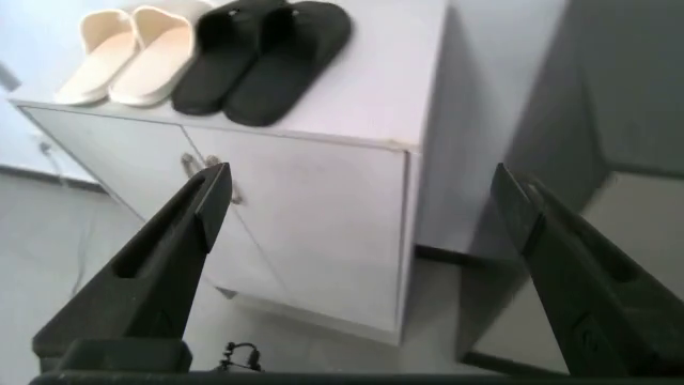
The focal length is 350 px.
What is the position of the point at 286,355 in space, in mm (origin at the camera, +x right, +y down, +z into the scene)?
(-137, 421, 894)

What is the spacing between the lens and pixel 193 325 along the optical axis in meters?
0.947

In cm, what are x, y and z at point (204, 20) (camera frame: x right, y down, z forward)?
(-16.8, -21.2, 42.9)

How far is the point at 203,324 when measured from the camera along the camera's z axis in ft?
3.104

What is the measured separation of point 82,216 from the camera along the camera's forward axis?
1.133m

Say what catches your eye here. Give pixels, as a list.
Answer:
- black slippers (262,52)

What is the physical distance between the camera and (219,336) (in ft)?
3.049

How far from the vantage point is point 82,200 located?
1159 mm

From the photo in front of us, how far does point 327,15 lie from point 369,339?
759 mm

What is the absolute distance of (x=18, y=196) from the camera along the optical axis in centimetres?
119.9

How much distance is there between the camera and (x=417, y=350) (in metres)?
0.869

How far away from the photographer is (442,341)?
0.873 meters
